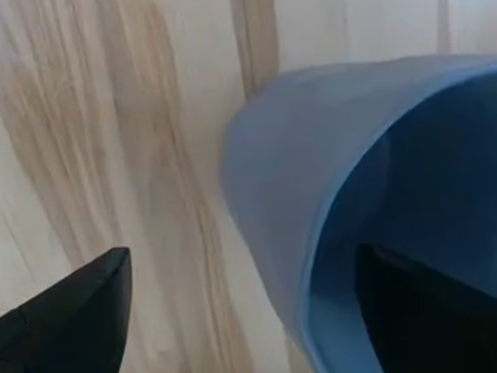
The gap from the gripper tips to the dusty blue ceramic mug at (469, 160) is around 9.2 centimeters.
